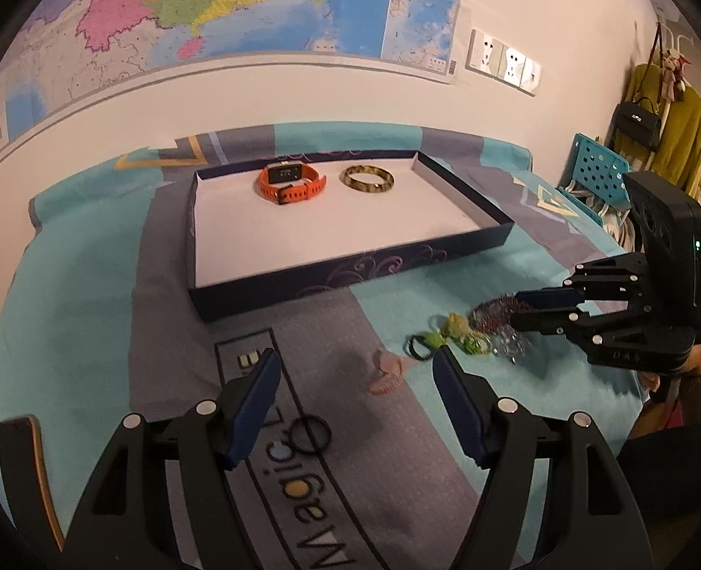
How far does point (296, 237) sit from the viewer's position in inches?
9.18

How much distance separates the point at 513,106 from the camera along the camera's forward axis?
1.484 ft

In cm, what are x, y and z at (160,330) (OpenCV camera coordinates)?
(-12.9, 3.1, 15.4)

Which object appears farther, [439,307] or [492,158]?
[492,158]

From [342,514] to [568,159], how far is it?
1.08 m

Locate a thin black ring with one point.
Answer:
(310, 433)

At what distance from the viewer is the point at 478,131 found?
478 millimetres

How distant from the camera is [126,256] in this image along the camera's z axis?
0.636ft

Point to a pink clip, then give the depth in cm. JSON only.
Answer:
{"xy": [385, 373], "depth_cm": 15.9}

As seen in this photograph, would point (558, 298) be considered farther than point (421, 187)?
No

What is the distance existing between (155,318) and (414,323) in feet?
0.60

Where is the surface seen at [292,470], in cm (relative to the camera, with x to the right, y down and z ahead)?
(-2.9, 9.2, 11.3)

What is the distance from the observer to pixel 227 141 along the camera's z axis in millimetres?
317

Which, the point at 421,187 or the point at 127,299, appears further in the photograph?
the point at 421,187

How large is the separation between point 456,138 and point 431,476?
536mm

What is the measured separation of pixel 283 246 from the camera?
22.4 cm

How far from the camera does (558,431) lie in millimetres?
59

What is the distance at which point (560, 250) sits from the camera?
28.5 centimetres

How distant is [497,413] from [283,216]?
0.777 feet
